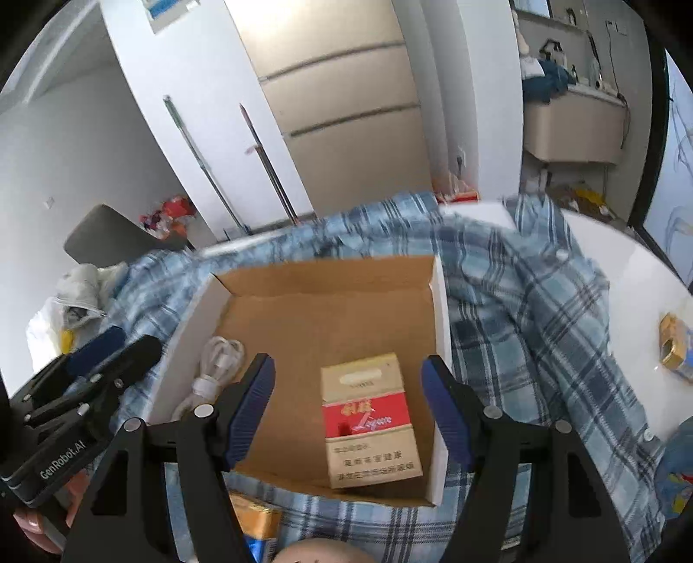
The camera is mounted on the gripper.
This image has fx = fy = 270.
How much depth separates the spot at pixel column 182, row 261 from the spot at pixel column 438, row 167?
A: 1066 millimeters B: 682 millimeters
=> A
dist the cigarette pack at column 370, row 422 to the spot at pixel column 182, row 261?
A: 392 millimeters B: 227 millimeters C: 1167 millimeters D: 677 millimeters
=> A
distance camera the cigarette pack at column 370, row 422
A: 257 millimeters B: 431 millimeters C: 153 millimeters D: 723 millimeters
=> C
Distance between the spot at pixel column 555, row 358 and the spot at pixel column 438, row 167 please
A: 1598 millimeters B: 509 millimeters C: 287 millimeters D: 902 millimeters
=> A
Which of these two is further from the camera: the spot at pixel column 421, row 348, the spot at pixel column 151, row 148?
A: the spot at pixel column 151, row 148 B: the spot at pixel column 421, row 348
=> A
